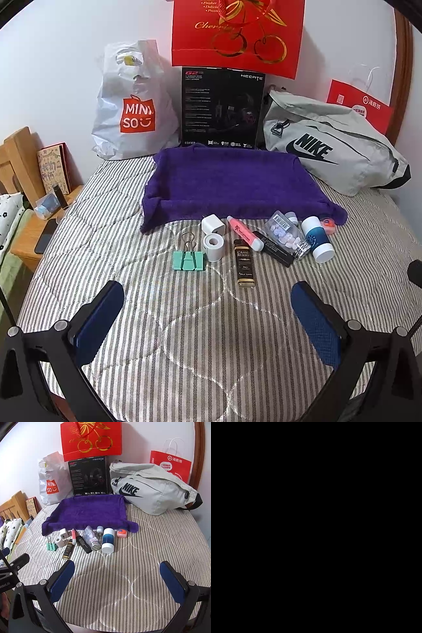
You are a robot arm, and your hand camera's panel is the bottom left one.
Please tell me the depth of the grey Nike bag seen at (151, 487) as seen from the camera. Reply in plain English.

The depth of the grey Nike bag seen at (151, 487) is 33.8 cm.

How far off is the spot at (63, 456) from whoever took this picture? Reply in plain English.

The z-distance from the camera to the spot at (63, 456) is 41.9 cm.

Let me check the distance from the grey Nike bag seen at (151, 487) to the pink tin seen at (121, 533). Reply in plain English.

A straight line from the grey Nike bag seen at (151, 487) to the pink tin seen at (121, 533) would be 21.6 cm long.

How far is the purple towel seen at (89, 511) from me, looking through this camera? Reply in plain English.

Looking through the camera, the purple towel seen at (89, 511) is about 45.4 cm away.

What is the depth separation between the spot at (170, 491) and the red paper bag seen at (170, 465), the farther of the two? Reply in plain English.

Relative to the camera, the red paper bag seen at (170, 465) is deeper than the spot at (170, 491) by 6.6 cm.

please estimate depth for the small brown bottle seen at (69, 550)
Reply in plain English.

The photo places the small brown bottle seen at (69, 550) at a depth of 30.4 cm.

What depth would a depth sensor at the camera report for the white tape roll seen at (59, 541)? Reply in plain English.

The distance between the camera and the white tape roll seen at (59, 541) comes out to 31.2 cm.

